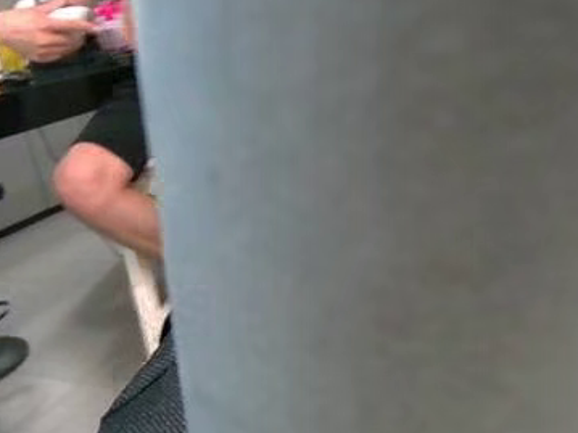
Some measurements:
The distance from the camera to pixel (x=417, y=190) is 0.05 metres.
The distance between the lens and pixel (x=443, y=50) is 0.04 metres.
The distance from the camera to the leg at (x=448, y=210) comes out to 0.05 metres.
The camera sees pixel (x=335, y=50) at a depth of 0.05 metres.
